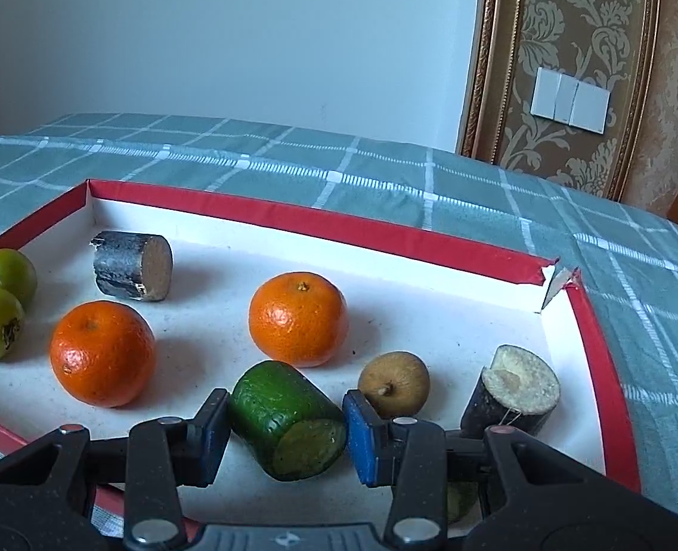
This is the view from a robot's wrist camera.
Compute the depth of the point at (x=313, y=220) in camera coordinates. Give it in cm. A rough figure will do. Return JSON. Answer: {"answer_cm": 26}
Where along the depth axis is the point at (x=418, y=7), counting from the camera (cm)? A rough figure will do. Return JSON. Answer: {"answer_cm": 68}
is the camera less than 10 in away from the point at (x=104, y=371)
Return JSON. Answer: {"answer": true}
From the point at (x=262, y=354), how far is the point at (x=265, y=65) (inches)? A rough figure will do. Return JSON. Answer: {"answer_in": 26}
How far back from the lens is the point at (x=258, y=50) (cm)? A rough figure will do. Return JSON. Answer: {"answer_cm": 71}
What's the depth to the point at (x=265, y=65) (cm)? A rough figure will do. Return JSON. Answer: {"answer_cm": 72}
